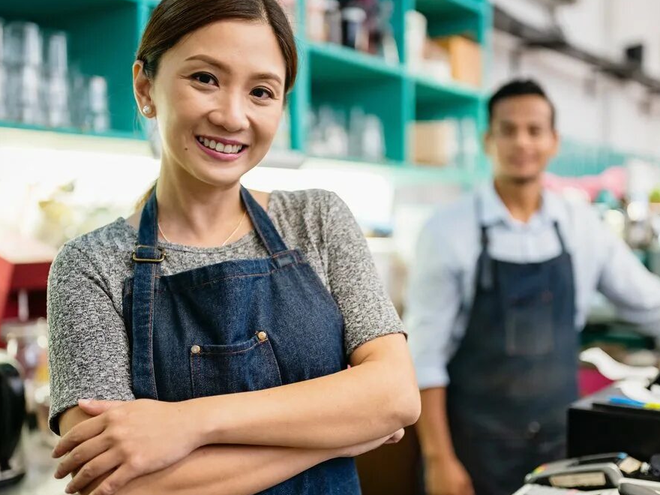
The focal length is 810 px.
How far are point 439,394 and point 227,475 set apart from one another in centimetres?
124

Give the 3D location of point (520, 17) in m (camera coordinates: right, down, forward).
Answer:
(1.32, -1.59, 5.59)

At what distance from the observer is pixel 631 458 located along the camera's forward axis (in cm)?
138

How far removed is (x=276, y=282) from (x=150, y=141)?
1.12m

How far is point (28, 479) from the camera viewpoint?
1.75 meters

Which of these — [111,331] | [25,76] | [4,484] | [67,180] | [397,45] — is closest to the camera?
[111,331]

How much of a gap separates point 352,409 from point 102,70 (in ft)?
5.23

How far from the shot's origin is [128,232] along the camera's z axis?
49.5 inches

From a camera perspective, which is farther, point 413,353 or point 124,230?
point 413,353

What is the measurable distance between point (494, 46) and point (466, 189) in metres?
1.12

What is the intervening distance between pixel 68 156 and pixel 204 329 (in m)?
1.54

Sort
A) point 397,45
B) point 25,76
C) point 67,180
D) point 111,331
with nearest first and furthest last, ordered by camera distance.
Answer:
point 111,331 → point 25,76 → point 67,180 → point 397,45

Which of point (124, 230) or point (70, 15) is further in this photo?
point (70, 15)

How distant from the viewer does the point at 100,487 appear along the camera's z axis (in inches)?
40.8

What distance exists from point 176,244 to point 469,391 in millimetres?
1316

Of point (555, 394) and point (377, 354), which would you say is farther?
point (555, 394)

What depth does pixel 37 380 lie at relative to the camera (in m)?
2.09

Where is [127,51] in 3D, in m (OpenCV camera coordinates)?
(-0.57, -0.55, 2.33)

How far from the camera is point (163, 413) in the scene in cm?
106

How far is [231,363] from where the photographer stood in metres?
1.19

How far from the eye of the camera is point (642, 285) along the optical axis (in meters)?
2.42

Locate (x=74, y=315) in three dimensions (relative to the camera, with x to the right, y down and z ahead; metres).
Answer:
(-0.36, 0.10, 1.16)

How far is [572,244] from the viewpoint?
2.43m
